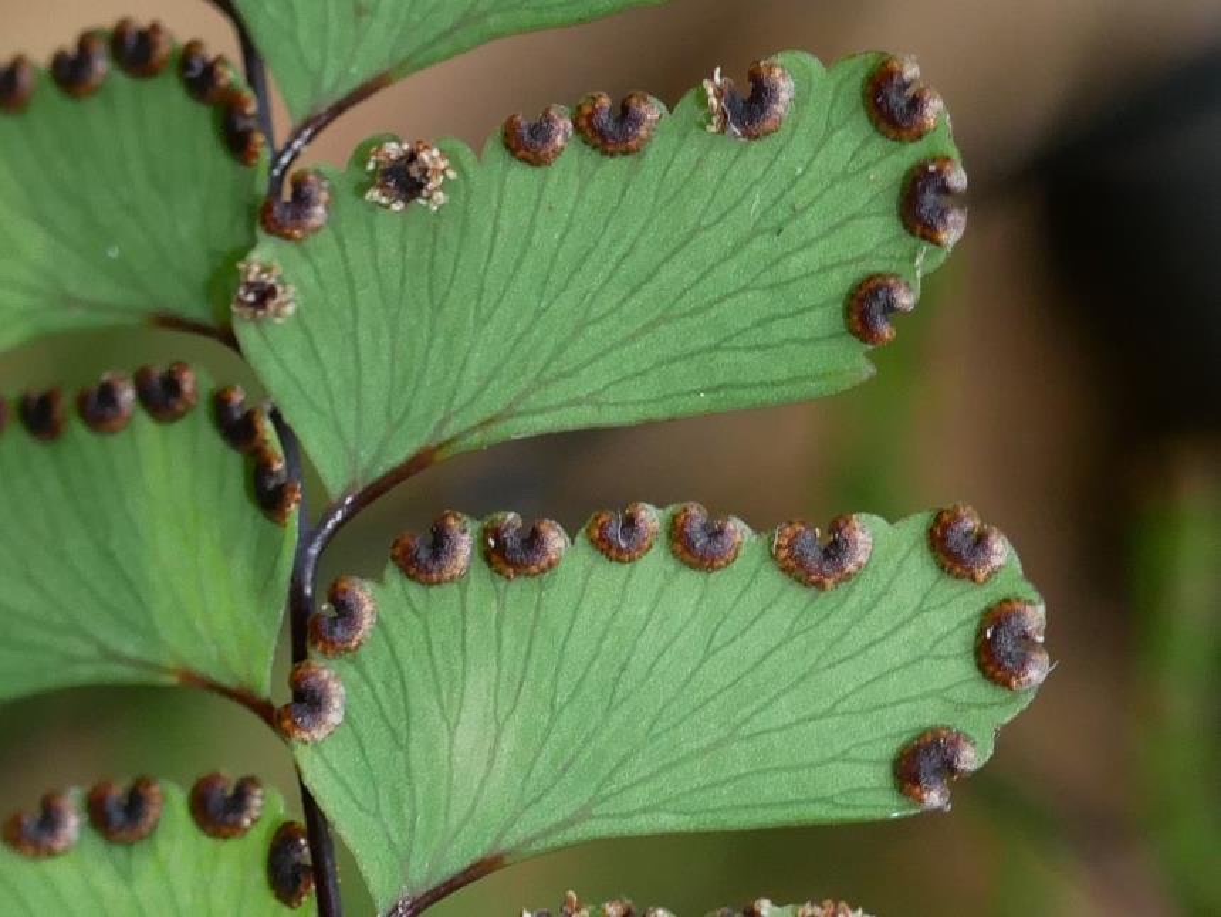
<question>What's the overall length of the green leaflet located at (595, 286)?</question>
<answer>0.6 inches</answer>
